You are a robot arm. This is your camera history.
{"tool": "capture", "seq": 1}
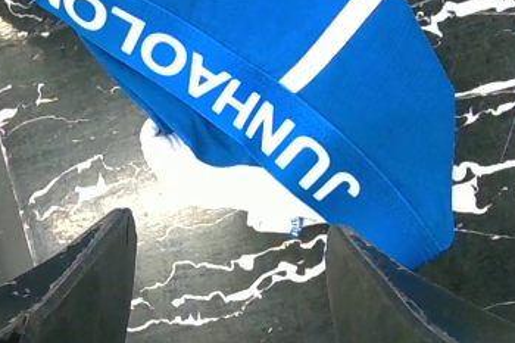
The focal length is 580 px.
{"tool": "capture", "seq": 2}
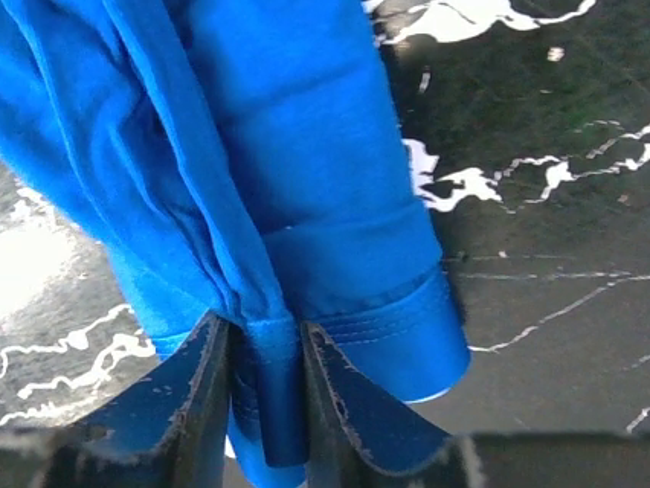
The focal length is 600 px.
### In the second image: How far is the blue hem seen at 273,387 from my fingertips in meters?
around 0.027 meters

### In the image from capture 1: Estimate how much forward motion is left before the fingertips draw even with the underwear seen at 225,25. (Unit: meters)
around 0.119 meters

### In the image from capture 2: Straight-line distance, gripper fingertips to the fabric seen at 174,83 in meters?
around 0.064 meters

